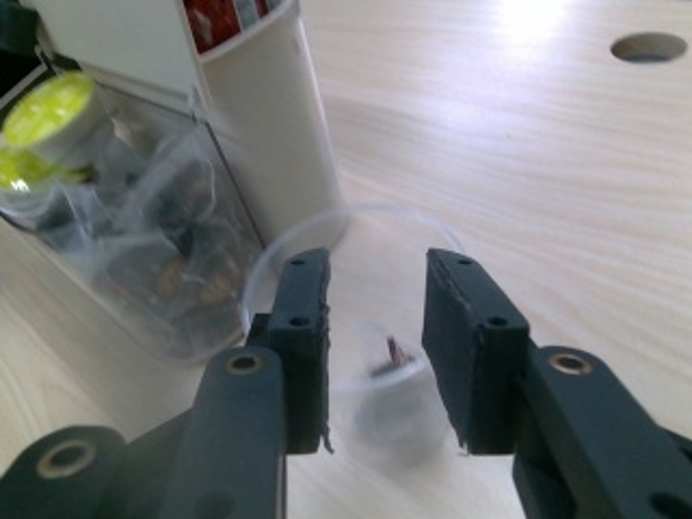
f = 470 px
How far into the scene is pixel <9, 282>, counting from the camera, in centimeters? 33.4 cm
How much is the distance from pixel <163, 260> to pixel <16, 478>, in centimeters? 15.5 cm
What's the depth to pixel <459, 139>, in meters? 0.331 m
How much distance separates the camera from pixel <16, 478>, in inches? 2.1 in
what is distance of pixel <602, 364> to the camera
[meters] 0.072 m
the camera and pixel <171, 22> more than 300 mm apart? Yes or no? No
